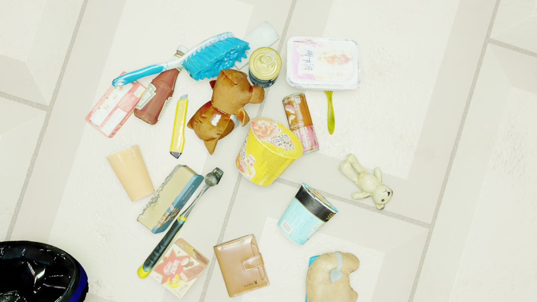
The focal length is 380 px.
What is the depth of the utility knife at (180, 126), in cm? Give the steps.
Edge pixels: (185, 94), (175, 158)
Real span parallel to the image plane ≈ 15.9 cm
Span in pixels = √((185 − 175)² + (158 − 94)²) = 65 px
Depth = focal length × real span / span in pixels = 380 × 15.9 / 65 = 93.0 cm
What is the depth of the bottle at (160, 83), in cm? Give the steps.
Edge pixels: (185, 47), (142, 120)
Real span parallel to the image plane ≈ 20.6 cm
Span in pixels = √((185 − 142)² + (120 − 47)²) = 85 px
Depth = focal length × real span / span in pixels = 380 × 20.6 / 85 = 92.1 cm
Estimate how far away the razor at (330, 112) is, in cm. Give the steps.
Edge pixels: (328, 90), (332, 134)
Real span parallel to the image plane ≈ 10.9 cm
Span in pixels = √((332 − 328)² + (134 − 90)²) = 44 px
Depth = focal length × real span / span in pixels = 380 × 10.9 / 44 = 94.1 cm
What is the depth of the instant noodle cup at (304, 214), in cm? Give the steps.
Edge pixels: (321, 195), (287, 238)
Real span parallel to the image plane ≈ 13.0 cm
Span in pixels = √((321 − 287)² + (238 − 195)²) = 55 px
Depth = focal length × real span / span in pixels = 380 × 13.0 / 55 = 89.8 cm
